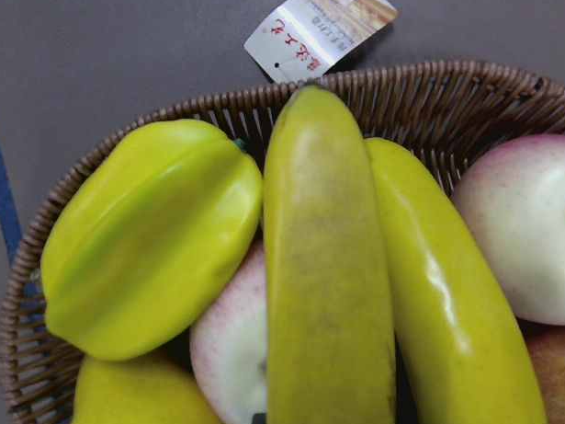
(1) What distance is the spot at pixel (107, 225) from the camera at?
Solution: Roughly 143 millimetres.
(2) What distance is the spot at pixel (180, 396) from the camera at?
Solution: Roughly 169 millimetres.
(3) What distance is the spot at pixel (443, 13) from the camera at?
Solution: Roughly 228 millimetres.
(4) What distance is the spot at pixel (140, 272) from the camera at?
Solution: Roughly 151 millimetres.
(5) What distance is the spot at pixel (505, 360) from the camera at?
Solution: Roughly 137 millimetres.
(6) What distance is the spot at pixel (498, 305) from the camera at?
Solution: Roughly 145 millimetres.
